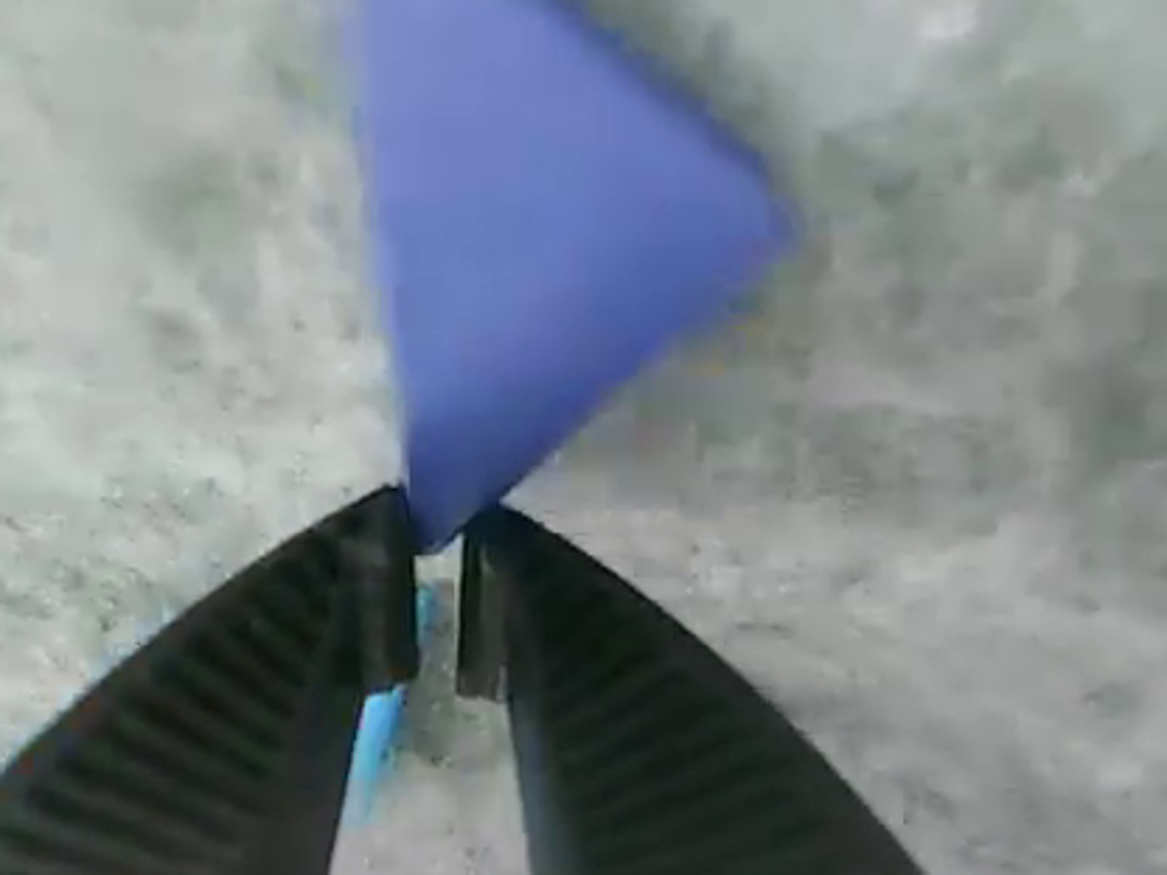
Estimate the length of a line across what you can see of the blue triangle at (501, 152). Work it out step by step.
Actual span ≈ 2.8 cm
Opposite edges: (366, 173), (708, 122)
Span in the image = sqrt((708 - 366)^2 + (173 - 122)^2) = 346 px
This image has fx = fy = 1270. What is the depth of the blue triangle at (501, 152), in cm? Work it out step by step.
Depth = focal length * actual span / span in the image = 1270 * 2.8 / 346 = 10.3 cm
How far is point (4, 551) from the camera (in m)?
0.152
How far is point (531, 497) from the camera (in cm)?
13.1
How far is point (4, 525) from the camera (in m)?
0.149
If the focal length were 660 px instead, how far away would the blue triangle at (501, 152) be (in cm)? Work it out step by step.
Depth = focal length * actual span / span in the image = 660 * 2.8 / 346 = 5.3 cm
